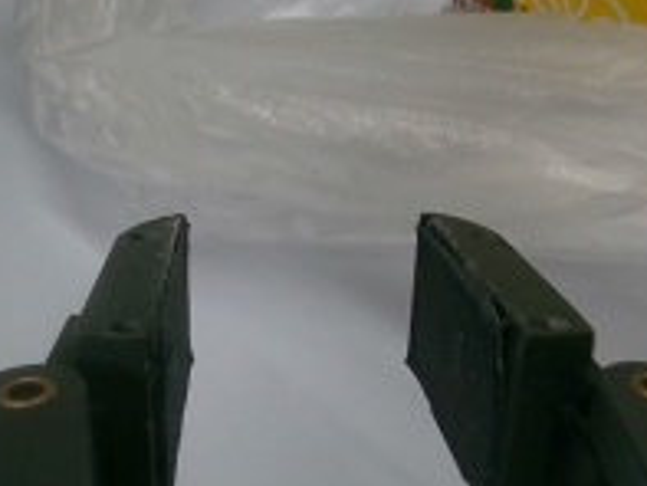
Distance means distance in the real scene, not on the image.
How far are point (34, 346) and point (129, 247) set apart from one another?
10.8cm

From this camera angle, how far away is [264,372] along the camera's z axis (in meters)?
0.172

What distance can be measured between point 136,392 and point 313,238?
120 mm

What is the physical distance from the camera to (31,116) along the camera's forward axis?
23.3 cm

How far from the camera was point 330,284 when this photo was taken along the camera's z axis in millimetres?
183

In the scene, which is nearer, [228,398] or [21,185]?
[228,398]

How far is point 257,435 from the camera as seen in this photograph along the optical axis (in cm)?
16.4

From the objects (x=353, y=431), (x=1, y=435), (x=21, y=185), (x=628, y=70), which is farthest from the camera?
(x=21, y=185)

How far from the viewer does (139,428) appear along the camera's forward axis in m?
0.074

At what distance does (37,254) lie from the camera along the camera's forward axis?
0.662 feet

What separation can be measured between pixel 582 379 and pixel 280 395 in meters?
0.105

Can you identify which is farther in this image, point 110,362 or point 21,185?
point 21,185

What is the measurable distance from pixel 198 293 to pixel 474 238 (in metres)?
0.109

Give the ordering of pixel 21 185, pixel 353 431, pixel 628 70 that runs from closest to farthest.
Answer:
pixel 353 431 < pixel 628 70 < pixel 21 185

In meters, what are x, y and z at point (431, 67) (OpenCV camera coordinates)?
(0.030, -0.049, 0.202)

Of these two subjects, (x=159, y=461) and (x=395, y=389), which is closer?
(x=159, y=461)

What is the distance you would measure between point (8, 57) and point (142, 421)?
220mm

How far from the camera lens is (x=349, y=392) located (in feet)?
0.547

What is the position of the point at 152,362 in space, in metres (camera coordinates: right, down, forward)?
(-0.018, 0.013, 0.075)

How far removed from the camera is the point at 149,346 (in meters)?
0.074

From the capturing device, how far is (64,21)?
25.4 cm

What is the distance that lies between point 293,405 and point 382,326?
2.9 cm

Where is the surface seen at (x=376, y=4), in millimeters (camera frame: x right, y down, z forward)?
(16, -76, 231)
